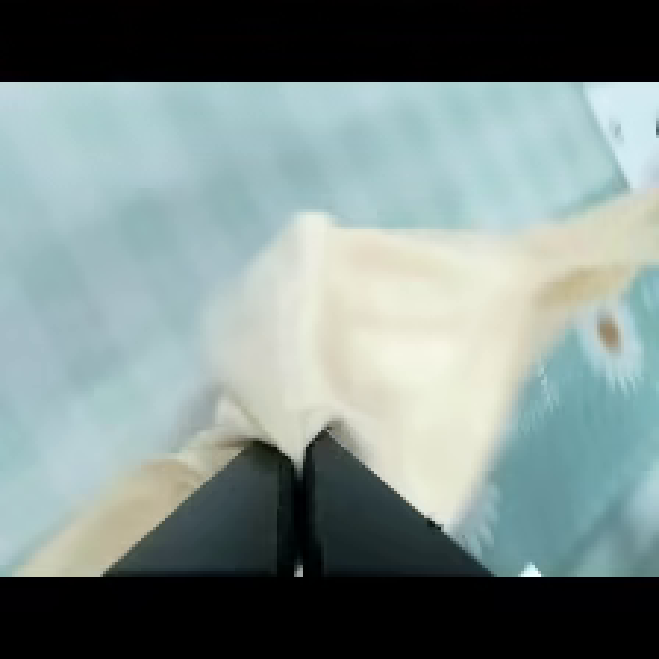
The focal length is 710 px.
> How far back from the lens is the point at x=72, y=183? Reply in plain English.
Estimated at 17.9 inches.
> Is the separation between the point at x=407, y=180 and the camera under 40 inches? (yes/no)
yes
> At what distance from the camera does the point at x=42, y=472 appear? Reply in plain English.
Depth: 16.3 inches.
> Tell me how far into the scene the point at x=481, y=157 sits, measured from the camera. Reply in plain English.
It's 27.9 inches away.
> Please tell me the depth of the point at x=186, y=298 as seen from the camera. Reply in plain English.
19.2 inches from the camera.
> Would you say the point at x=107, y=177 lies more than 9 inches from where the camera is? (yes/no)
yes
